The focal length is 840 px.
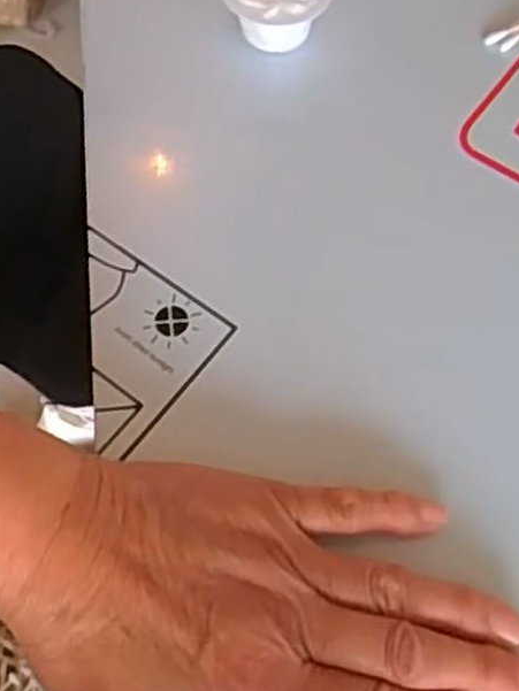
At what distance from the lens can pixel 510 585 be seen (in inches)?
11.94

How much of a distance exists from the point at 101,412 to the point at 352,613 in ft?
0.393

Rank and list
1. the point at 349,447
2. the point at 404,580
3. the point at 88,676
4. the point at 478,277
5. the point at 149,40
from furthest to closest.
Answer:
the point at 149,40
the point at 478,277
the point at 349,447
the point at 404,580
the point at 88,676

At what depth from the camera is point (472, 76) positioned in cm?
40.6

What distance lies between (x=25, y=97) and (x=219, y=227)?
0.372 feet

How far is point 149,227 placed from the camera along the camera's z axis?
1.206ft

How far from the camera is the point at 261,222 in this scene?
1.224ft

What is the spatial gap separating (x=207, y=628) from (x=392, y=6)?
32.2 centimetres

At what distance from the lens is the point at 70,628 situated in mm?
260

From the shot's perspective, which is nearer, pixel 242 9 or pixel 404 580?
pixel 404 580

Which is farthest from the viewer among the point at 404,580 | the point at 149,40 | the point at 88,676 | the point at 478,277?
the point at 149,40

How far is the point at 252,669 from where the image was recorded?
0.263 metres

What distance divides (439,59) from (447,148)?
5.6 cm

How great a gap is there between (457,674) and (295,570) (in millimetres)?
59

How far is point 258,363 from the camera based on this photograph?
34.1 cm

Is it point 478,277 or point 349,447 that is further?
point 478,277

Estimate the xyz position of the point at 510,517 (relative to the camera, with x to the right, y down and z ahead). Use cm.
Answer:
(9.0, 6.1, 31.3)

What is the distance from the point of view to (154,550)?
27.3 centimetres

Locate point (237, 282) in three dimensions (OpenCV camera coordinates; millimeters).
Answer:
(-9, -28, 359)

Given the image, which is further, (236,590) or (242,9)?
(242,9)

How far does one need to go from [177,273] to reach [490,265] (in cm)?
13.5

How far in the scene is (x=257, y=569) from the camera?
0.280 metres

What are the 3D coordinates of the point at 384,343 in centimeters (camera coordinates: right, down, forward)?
(5.1, -0.2, 34.7)
